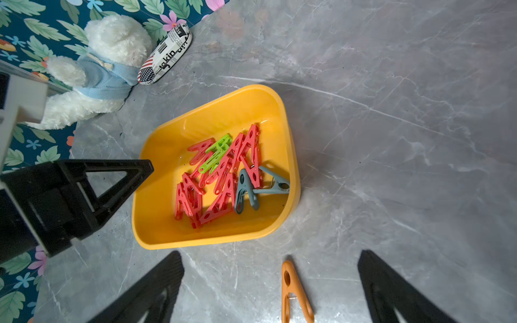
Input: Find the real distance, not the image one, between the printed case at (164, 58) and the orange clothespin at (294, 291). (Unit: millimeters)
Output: It comes to 466 mm.
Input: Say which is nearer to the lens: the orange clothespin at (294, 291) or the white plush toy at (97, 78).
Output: The orange clothespin, by the look of it.
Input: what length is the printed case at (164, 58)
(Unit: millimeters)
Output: About 159 mm, I think.
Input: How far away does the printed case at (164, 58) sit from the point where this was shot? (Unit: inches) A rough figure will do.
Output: It's roughly 16 in from the lens.
